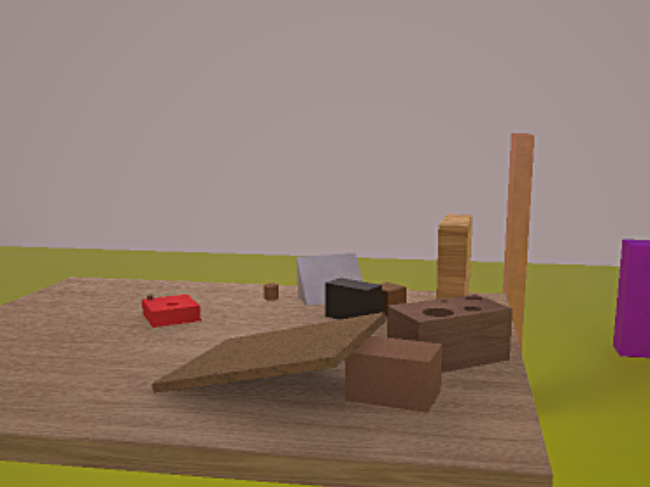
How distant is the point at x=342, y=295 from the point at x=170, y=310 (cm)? 24.4
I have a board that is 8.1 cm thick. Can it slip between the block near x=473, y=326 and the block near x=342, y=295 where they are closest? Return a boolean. True
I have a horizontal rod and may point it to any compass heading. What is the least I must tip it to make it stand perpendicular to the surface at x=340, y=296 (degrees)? 1
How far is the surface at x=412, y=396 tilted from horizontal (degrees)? 90
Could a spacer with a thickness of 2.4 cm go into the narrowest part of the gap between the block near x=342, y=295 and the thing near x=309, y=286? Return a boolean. True
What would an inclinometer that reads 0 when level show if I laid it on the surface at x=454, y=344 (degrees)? 90
